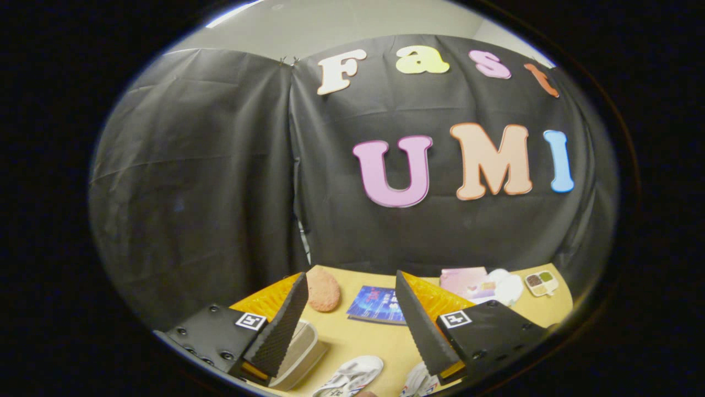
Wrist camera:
(1) If I'm looking through this camera, how far away is the spot at pixel (416,193)?
Solution: Depth: 25.4 inches.
(2) I need to know: is the spot at pixel (383,228) nearer the camera than the spot at pixel (486,160) is? Yes or no?
Solution: No.
(3) Check whether the distance from the camera to the spot at pixel (298,264) exceeds 20 inches. Yes or no?
Solution: Yes.
